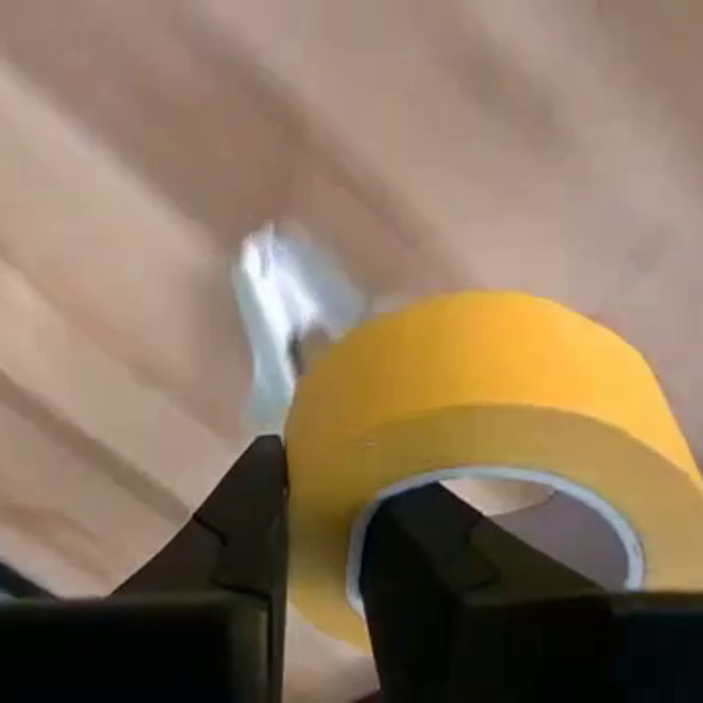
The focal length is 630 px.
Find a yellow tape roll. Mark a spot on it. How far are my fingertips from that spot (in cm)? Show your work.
Where the fingertips would meet: pixel (323, 458), depth ≈ 10.9 cm
Yellow tape roll: pixel (479, 387), depth ≈ 7.9 cm
Forward = object depth − fingertip depth = 7.9 − 10.9 = -3.0 cm
Right of the fingertips ≈ 1.7 cm
Down from the fingertips ≈ -1.4 cm
Straight-line distance = √(forward² + right² + down²) = √((-3.0)² + 1.7² + (-1.4)²) = 3.7 cm
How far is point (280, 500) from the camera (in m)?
0.080
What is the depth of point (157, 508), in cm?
24.7
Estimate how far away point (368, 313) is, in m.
0.185
